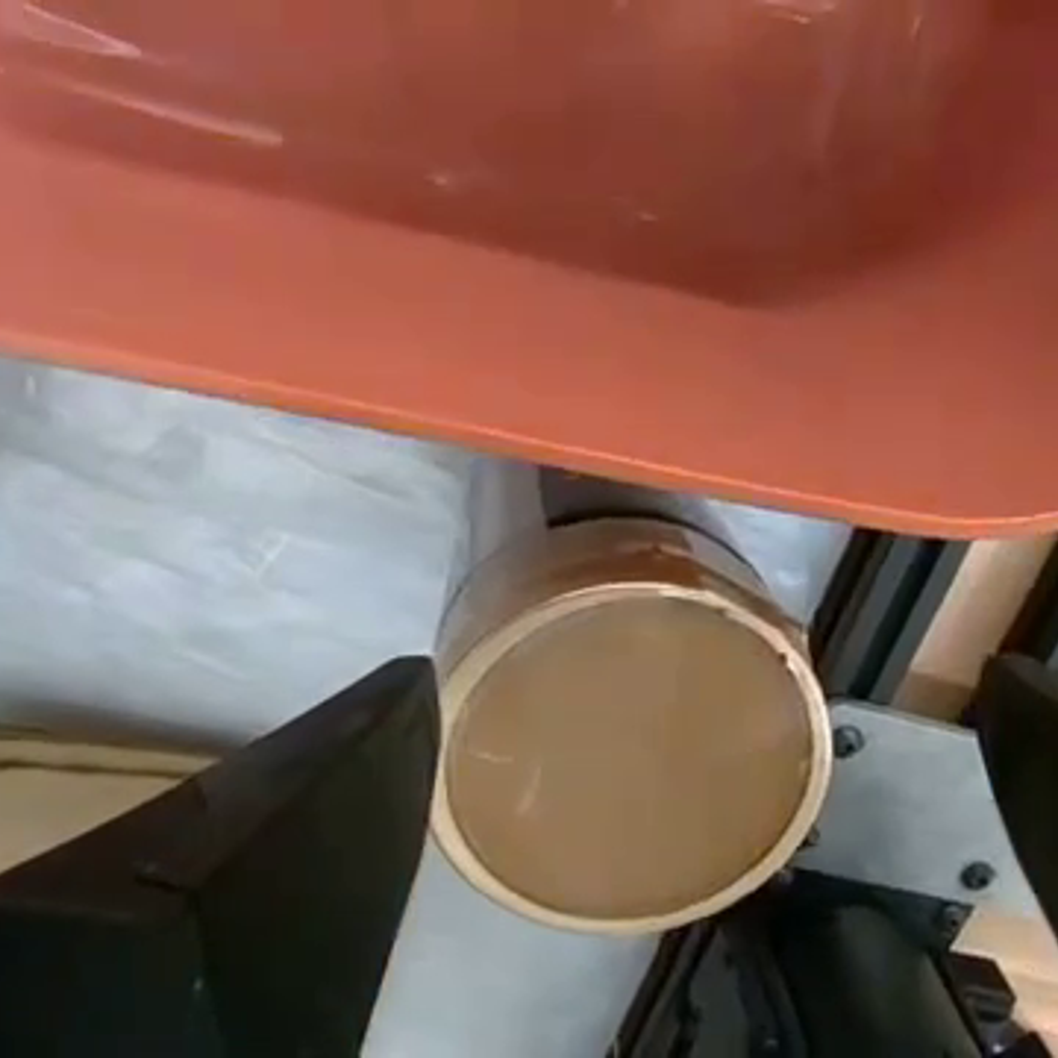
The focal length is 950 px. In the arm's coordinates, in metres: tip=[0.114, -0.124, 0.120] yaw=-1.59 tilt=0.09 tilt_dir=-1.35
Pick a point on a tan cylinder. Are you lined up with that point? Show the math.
Tan cylinder: at (627, 747)
Going straight down, the gripper lands at: (689, 612)
Error right in the image ≈ -0.009 m
Error up in the image ≈ -0.020 m
Image right, in the arm's axes = (cos(yaw), sin(yaw)) = (cos(-1.59), sin(-1.59)) = (-0.019, -1.000)
Image up, in the arm's axes = (-sin(yaw), cos(yaw)) = (1.000, -0.019)
Move = error right × image right + error up × image up = -0.009 × (-0.019, -1.000) + (-0.020) × (1.000, -0.019) = (-0.020, 0.009) m
Goal = tip + move = (0.114, -0.124) + (-0.020, 0.009) = (0.094, -0.115) m
Distance to move = √((-0.020)² + 0.009²) = 0.022 m
Lined up (within 0.02 m)? 0.022 ≥ 0.02, so no
